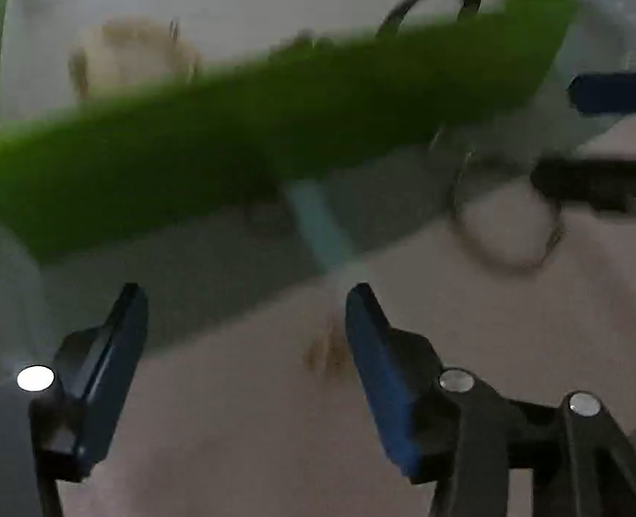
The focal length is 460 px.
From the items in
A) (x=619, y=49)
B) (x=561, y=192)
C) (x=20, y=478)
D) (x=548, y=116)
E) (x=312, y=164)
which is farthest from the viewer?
(x=619, y=49)

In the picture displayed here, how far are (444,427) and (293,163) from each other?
12.7 cm

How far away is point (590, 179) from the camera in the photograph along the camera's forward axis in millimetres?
126

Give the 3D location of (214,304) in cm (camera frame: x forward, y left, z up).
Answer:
(16.7, 3.8, -1.7)

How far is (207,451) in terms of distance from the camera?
14.2 cm

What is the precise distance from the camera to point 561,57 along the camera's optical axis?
25.9cm

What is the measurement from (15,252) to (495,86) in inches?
9.14

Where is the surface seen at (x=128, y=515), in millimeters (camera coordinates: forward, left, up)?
(127, 58, -90)

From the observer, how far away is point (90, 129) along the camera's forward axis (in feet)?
0.381

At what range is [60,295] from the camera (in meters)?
0.158

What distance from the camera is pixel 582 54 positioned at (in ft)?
0.895

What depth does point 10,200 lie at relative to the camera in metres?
0.124

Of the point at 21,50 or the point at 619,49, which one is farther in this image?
the point at 619,49

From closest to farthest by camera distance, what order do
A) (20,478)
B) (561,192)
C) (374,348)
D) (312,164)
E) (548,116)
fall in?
(20,478)
(374,348)
(561,192)
(312,164)
(548,116)

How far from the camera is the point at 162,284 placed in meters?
0.167

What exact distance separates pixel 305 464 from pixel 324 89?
12.7cm

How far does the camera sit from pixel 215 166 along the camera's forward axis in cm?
15.7

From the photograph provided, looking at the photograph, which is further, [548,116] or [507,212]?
[548,116]

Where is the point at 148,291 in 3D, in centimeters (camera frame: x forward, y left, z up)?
(16.5, 6.3, -1.4)

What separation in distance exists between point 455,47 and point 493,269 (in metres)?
0.092

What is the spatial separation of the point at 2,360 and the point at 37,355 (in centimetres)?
1.5

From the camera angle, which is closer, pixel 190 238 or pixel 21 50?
pixel 190 238

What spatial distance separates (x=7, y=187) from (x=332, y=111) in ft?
0.382
